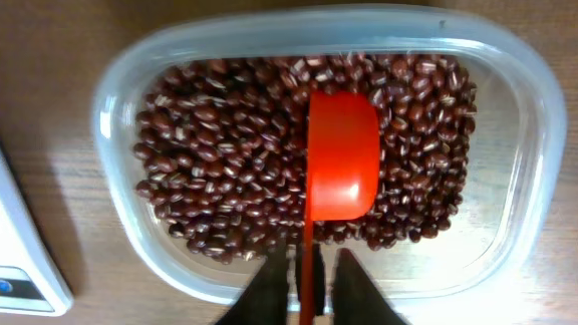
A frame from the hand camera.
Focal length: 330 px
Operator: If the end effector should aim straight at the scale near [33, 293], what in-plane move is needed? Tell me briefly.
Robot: Adjust 21.1 centimetres left and 13.1 centimetres down.
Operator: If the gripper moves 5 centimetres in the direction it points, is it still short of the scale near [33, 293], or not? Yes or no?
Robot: yes
